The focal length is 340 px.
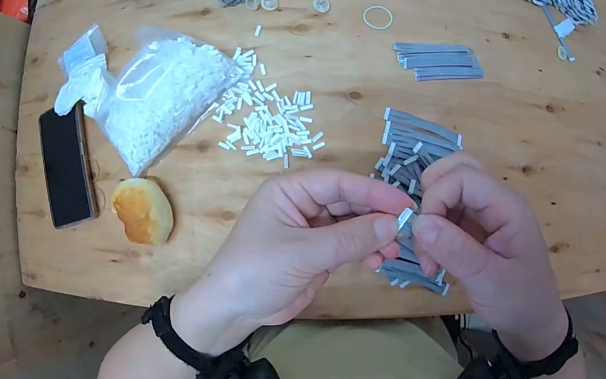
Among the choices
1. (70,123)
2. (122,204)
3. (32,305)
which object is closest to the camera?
(122,204)

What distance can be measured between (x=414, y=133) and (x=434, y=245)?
20.3 cm

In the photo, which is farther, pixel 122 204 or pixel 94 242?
pixel 94 242

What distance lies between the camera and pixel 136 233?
1.074 feet

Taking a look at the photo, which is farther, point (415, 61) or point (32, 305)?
point (32, 305)

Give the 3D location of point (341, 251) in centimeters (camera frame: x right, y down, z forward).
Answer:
(1.9, 3.0, 16.7)

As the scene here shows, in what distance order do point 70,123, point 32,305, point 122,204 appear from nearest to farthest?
point 122,204, point 70,123, point 32,305

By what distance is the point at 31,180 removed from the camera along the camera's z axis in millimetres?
378

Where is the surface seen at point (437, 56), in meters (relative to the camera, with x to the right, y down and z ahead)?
(0.154, -0.146, 0.342)

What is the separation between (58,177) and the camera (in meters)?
0.36

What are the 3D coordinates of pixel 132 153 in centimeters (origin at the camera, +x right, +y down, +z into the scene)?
(-18.1, -4.1, 33.5)

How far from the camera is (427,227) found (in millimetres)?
170

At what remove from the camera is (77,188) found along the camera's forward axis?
355 millimetres

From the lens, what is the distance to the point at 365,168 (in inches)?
13.78

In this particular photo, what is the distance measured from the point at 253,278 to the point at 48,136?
15.18 inches

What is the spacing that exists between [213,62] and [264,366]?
0.29 meters

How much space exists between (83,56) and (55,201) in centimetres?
19.8

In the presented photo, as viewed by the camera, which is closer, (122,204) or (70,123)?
(122,204)

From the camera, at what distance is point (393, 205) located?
0.583 ft

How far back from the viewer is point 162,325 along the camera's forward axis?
0.659 ft

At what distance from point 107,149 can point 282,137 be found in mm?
221

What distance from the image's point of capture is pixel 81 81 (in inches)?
13.77

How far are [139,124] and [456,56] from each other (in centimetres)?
35.4
